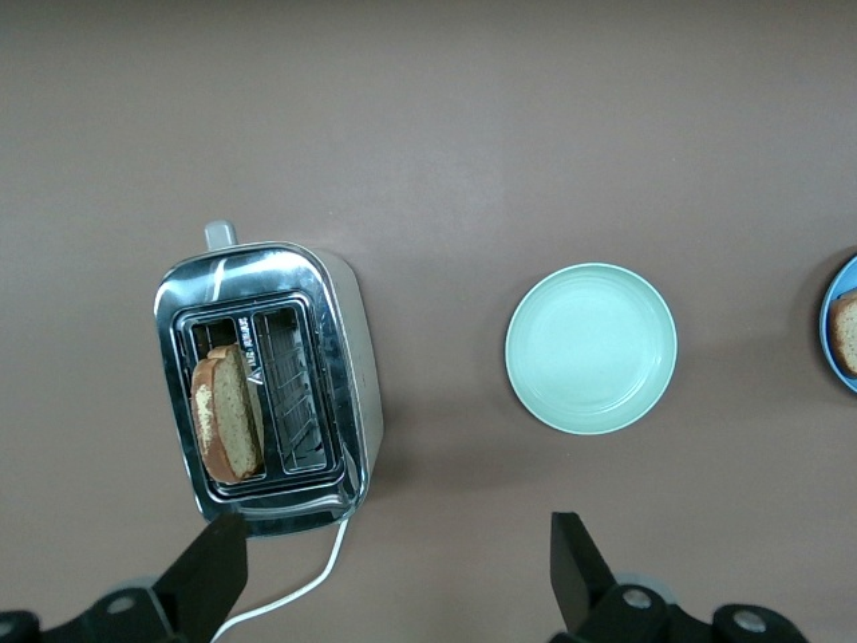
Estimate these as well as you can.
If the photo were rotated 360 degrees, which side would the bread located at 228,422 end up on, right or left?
left
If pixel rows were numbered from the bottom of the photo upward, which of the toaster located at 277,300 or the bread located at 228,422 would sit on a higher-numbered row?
the toaster
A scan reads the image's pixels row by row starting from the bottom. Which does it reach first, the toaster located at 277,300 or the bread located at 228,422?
the bread
